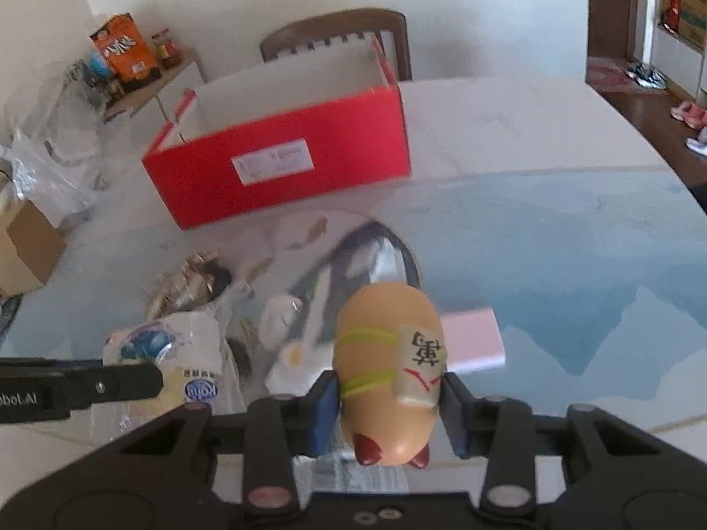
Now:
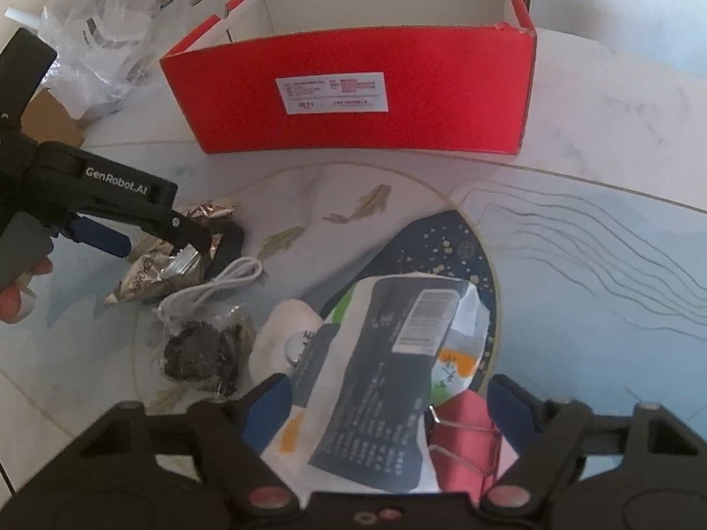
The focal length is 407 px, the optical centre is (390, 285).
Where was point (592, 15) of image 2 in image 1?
[465, 49]
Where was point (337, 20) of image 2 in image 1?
[258, 112]
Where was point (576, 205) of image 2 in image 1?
[458, 194]
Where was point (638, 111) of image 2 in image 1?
[498, 118]
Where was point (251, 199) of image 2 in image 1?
[229, 250]
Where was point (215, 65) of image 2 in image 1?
[185, 157]
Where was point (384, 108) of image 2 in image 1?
[310, 164]
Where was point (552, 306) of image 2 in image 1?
[454, 256]
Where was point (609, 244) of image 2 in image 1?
[487, 209]
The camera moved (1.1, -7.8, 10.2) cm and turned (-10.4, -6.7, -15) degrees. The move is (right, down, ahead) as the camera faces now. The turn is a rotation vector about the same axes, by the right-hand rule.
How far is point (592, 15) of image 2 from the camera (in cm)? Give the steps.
Match in image 1: (465, 49)
Lens distortion: too large to triangulate
Depth ≈ 84.2 cm
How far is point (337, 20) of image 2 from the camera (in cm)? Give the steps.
Match in image 1: (258, 112)
Lens distortion: too large to triangulate
Depth ≈ 40.2 cm
